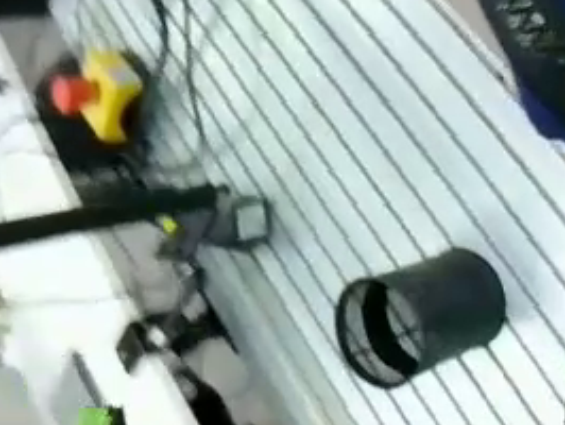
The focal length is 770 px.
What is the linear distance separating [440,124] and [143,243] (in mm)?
417

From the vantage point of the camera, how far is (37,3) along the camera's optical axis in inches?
86.86

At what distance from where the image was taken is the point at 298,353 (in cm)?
73.9

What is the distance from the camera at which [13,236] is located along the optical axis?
514 mm

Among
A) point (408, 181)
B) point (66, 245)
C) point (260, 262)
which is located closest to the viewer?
point (408, 181)

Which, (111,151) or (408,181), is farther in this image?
(111,151)

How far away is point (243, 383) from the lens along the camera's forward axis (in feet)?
2.67

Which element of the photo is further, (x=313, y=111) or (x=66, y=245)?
(x=66, y=245)

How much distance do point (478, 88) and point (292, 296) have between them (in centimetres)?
28.7

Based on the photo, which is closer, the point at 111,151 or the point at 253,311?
the point at 253,311

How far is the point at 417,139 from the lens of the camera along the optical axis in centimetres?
58.8

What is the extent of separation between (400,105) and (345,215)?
11.4 centimetres

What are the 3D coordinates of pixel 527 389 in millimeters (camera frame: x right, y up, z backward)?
(180, -130, -540)

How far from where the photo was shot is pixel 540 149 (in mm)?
511

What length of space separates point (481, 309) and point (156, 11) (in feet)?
1.63

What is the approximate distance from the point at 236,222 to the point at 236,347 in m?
0.17

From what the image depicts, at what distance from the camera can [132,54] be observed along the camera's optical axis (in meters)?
0.87

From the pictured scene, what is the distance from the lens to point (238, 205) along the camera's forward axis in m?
0.72

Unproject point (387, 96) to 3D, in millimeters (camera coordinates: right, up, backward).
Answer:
(83, 91, -603)

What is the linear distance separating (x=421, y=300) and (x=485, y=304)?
2.27 inches

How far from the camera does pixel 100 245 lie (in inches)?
33.28

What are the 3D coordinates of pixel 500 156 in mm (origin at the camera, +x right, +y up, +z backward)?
(155, 40, -535)

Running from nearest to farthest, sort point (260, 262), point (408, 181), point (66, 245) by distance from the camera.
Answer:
point (408, 181) → point (260, 262) → point (66, 245)
